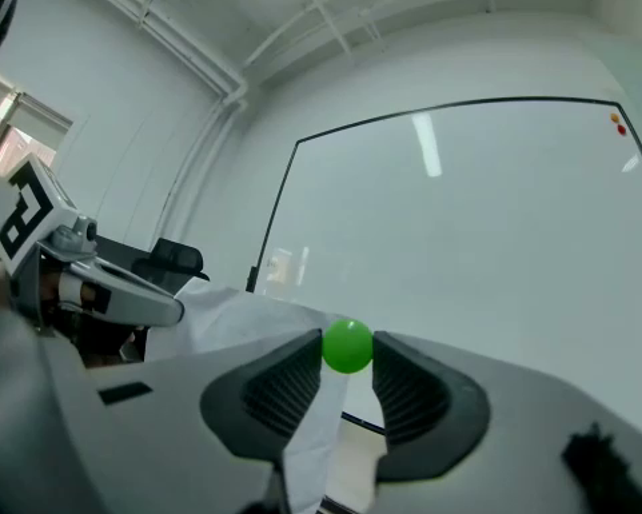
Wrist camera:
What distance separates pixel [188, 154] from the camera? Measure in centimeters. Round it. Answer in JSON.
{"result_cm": 169}
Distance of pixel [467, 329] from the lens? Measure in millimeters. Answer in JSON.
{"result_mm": 324}
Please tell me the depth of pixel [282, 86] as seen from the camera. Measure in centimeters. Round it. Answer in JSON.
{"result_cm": 207}
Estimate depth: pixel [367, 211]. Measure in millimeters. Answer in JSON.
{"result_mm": 515}
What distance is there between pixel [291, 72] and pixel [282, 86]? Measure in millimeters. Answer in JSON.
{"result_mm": 218}
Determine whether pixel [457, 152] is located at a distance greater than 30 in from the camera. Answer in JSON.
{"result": false}
